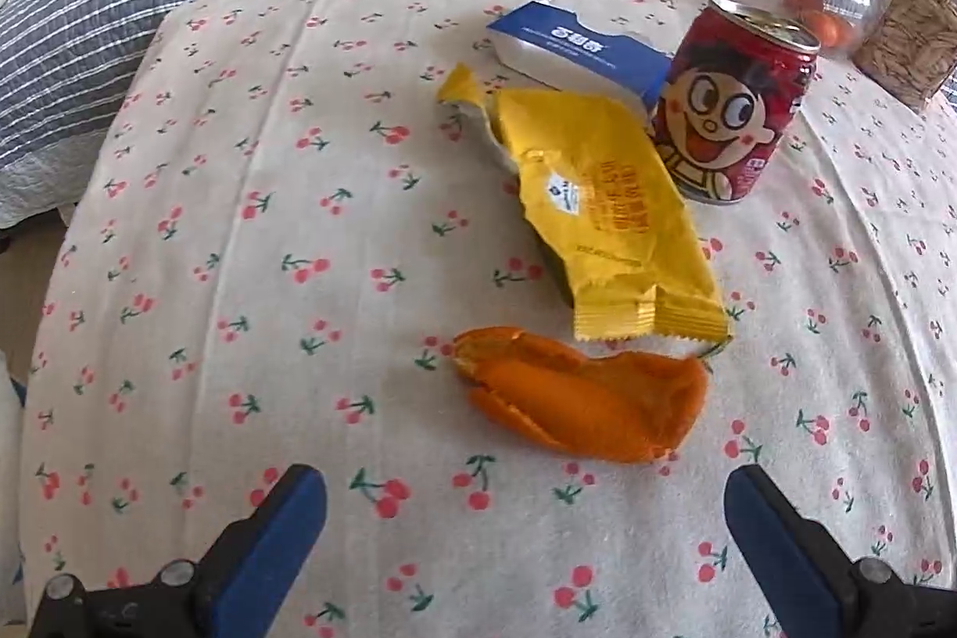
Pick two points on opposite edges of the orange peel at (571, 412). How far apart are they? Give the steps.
Physical size ≈ 2.9 cm
Opposite edges: (565, 451), (582, 354)
Size in pixels = √((582 − 565)² + (451 − 354)²) = 98 px
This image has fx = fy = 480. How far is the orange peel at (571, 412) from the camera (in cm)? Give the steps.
Distance from the camera = focal length × physical size / size in pixels = 480 × 2.9 / 98 = 14.2 cm
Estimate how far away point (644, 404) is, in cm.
13.7
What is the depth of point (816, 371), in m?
0.170
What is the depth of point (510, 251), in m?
0.176
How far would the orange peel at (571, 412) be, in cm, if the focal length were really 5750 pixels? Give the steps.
Distance from the camera = focal length × physical size / size in pixels = 5750 × 2.9 / 98 = 170.2 cm
